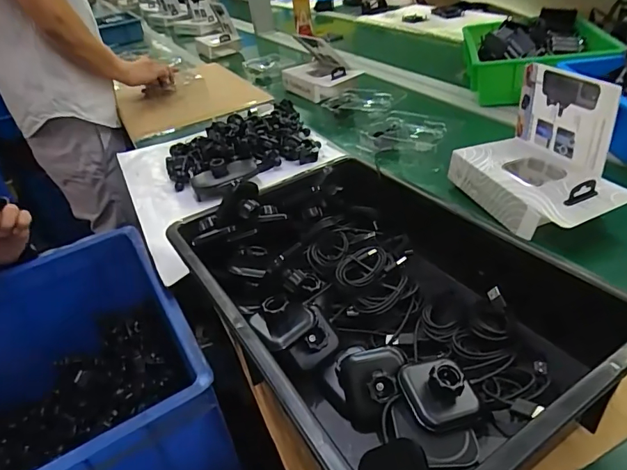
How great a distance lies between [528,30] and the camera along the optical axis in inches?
43.13

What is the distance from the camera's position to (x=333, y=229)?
505 mm

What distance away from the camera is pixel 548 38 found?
102.3 centimetres

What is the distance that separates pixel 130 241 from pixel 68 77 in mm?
599

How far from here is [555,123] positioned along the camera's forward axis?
639 millimetres

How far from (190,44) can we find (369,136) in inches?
58.13

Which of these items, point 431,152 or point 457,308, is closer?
point 457,308

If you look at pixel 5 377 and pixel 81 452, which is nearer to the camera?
pixel 81 452

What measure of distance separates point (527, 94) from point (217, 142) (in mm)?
526

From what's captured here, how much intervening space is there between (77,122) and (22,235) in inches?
21.16

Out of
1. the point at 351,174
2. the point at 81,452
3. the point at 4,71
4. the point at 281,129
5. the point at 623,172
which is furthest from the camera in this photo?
the point at 4,71

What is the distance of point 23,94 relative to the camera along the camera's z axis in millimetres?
1095

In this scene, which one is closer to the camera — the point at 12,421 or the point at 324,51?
the point at 12,421

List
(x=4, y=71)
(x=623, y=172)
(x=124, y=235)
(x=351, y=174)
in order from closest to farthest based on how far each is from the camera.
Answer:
(x=351, y=174), (x=623, y=172), (x=124, y=235), (x=4, y=71)

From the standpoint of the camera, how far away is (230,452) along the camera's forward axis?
55.9 cm

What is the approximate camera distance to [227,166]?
78.3 centimetres

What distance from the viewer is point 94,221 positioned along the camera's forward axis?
4.141ft

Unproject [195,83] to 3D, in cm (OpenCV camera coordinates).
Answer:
(-33.9, -43.8, 131.2)

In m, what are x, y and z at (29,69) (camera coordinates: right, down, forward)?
(-0.666, -0.389, 1.073)

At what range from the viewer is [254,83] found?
140.6 cm

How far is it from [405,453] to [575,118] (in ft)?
1.686

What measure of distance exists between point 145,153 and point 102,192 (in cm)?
32.8

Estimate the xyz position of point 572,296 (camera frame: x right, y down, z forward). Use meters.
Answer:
(0.240, 0.057, 0.415)
